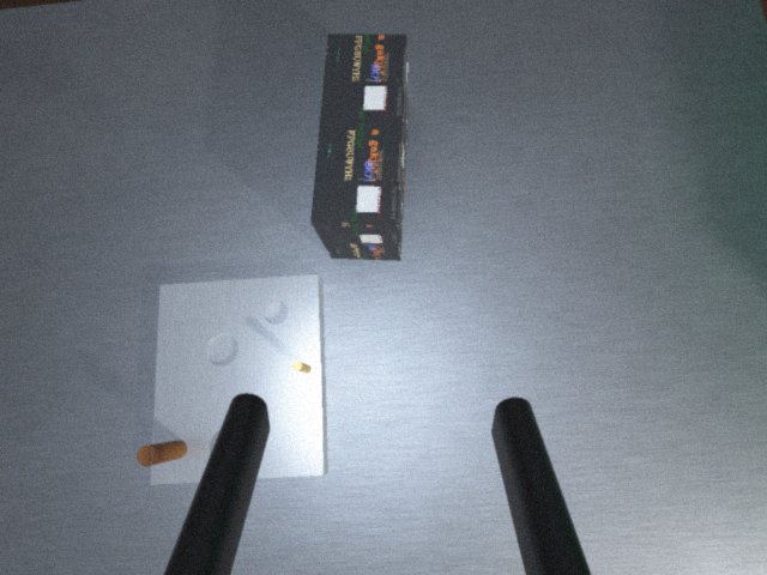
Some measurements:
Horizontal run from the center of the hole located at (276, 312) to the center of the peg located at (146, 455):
4 inches
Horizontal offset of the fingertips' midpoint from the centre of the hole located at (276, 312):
4 inches
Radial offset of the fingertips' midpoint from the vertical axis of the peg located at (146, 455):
6 inches
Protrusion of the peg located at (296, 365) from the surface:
1 inch
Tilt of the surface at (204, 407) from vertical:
90 deg
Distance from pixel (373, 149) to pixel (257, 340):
6 inches
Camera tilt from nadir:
13 deg
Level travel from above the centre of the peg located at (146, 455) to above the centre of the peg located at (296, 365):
4 inches
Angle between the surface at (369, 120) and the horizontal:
0 deg
